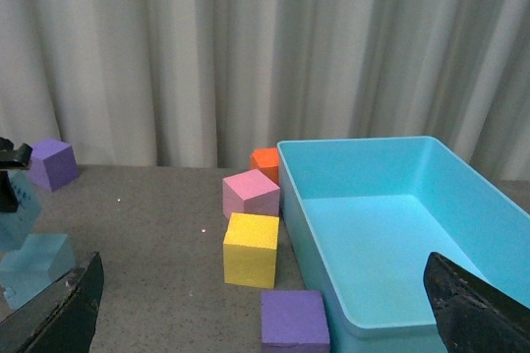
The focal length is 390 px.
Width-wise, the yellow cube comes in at 0.059 m.
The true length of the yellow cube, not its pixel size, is 0.083 m.
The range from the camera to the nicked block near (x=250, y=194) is 0.515 m.
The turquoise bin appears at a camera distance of 0.595 m.
